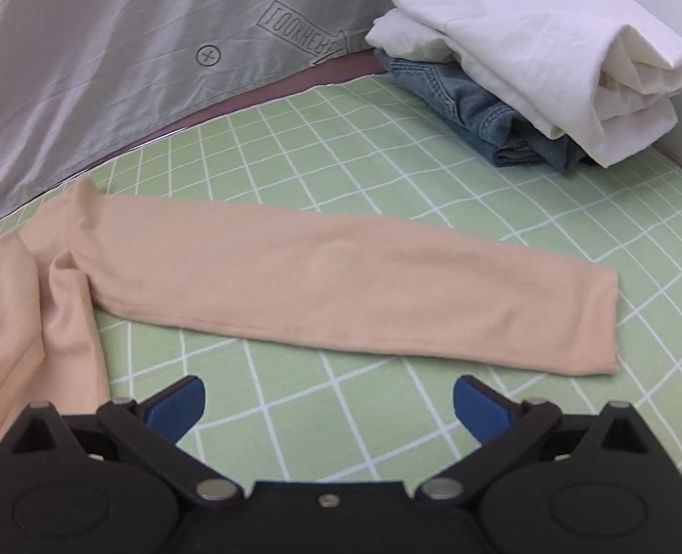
**Question:** Estimate the depth separation of point [627, 240] relative to point [250, 443]. Reply in plain English.
**Answer:** The depth gap between point [250, 443] and the farther point [627, 240] is 6 cm.

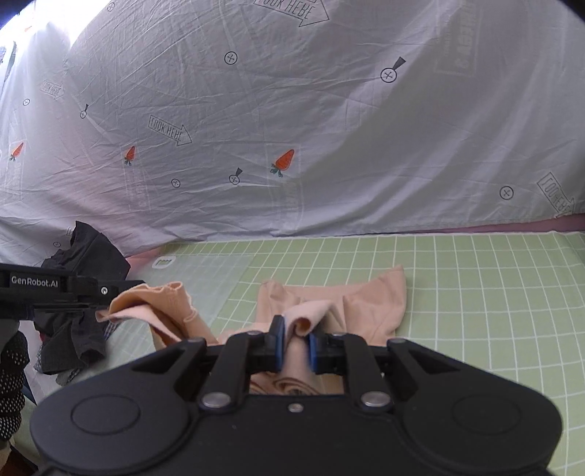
**Question:** Estimate the depth separation of point [184, 227] relative to point [254, 282]. Reply in plain English.
**Answer:** The depth gap between point [254, 282] and the farther point [184, 227] is 21 cm.

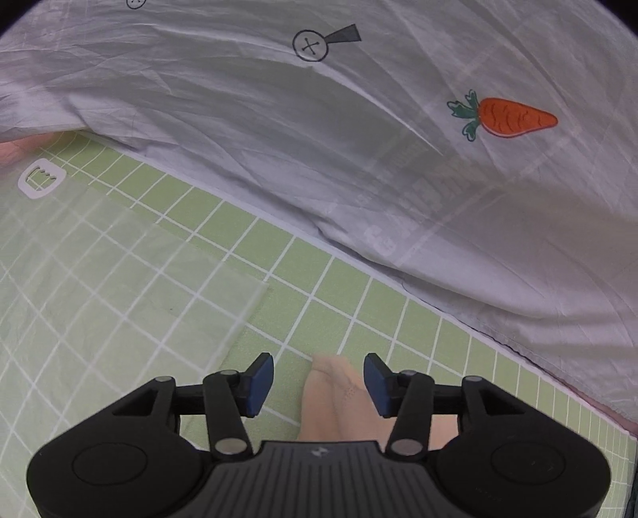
**Question:** Estimate the depth separation of point [182, 189] relative to point [296, 401]. Reply in plain English.
**Answer:** The depth gap between point [296, 401] and the farther point [182, 189] is 6 cm.

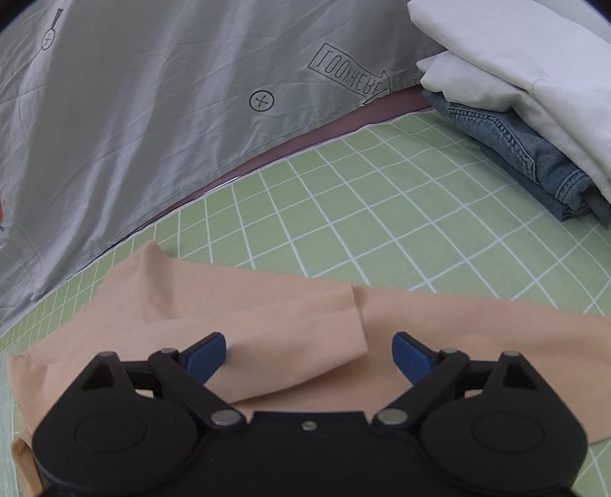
**Question:** Estimate the depth separation of point [238, 192] relative to point [337, 458]. Reply in plain English.
**Answer:** The depth gap between point [337, 458] and the farther point [238, 192] is 28 cm.

